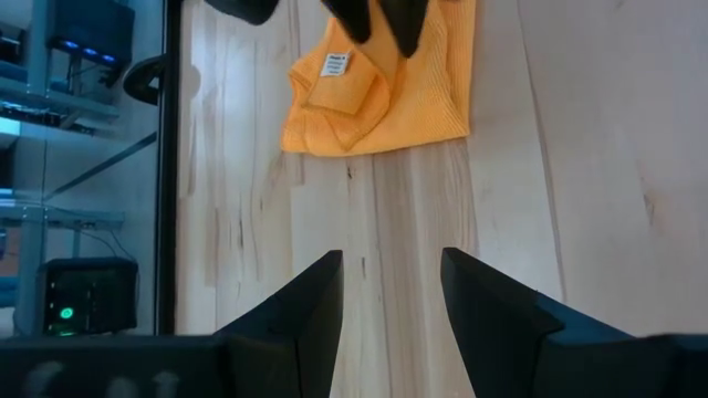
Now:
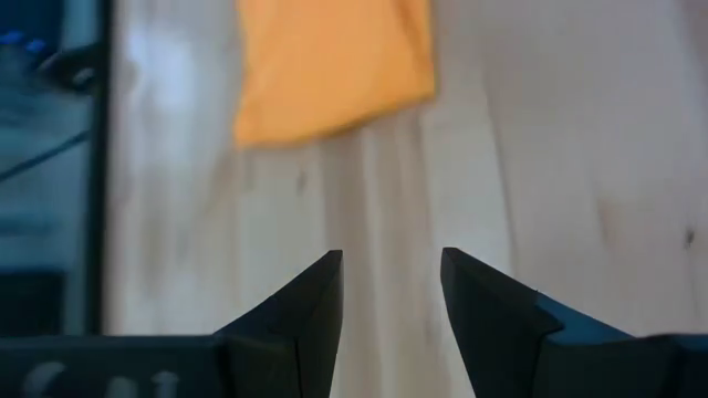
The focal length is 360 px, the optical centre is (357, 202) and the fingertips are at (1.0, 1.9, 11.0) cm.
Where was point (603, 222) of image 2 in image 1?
[648, 215]
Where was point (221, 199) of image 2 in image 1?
[276, 197]
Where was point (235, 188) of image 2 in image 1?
[288, 187]
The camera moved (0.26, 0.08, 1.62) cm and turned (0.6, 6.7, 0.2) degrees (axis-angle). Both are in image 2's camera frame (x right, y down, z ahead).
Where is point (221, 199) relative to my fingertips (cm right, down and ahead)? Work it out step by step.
In image 1: (276, 197)
Lens distortion: small
With the camera's turn undone = (276, 197) rotated by (-0.6, -6.7, -0.2) degrees = (230, 201)
Parallax in x = 230 - 221 = 9 px, too small to triangulate
Estimated depth ≈ 32.8 cm
Right of the camera = (x - centre x) × depth / focal length = (221 - 357) × 32.8 / 360 = -12.4 cm
Down from the camera = (y - centre y) × depth / focal length = (199 - 202) × 32.8 / 360 = -0.3 cm
Offset = (right, down, depth) - fingertips = (-12.4, -0.3, 32.8) - (1.0, 1.9, 11.0) = (-13.4, -2.2, 21.8) cm
Between the fingers? no
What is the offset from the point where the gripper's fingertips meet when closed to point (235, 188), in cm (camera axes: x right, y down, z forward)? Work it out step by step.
In image 1: (288, 187)
Lens distortion: small
With the camera's turn undone = (288, 187) rotated by (-0.6, -6.7, -0.2) degrees = (243, 191)
Parallax in x = 243 - 235 = 8 px, too small to triangulate
Estimated depth ≈ 32.0 cm
Right of the camera = (x - centre x) × depth / focal length = (235 - 357) × 32.0 / 360 = -10.8 cm
Down from the camera = (y - centre y) × depth / focal length = (188 - 202) × 32.0 / 360 = -1.2 cm
Offset = (right, down, depth) - fingertips = (-10.8, -1.2, 32.0) - (1.0, 1.9, 11.0) = (-11.8, -3.1, 21.0) cm
Between the fingers? no
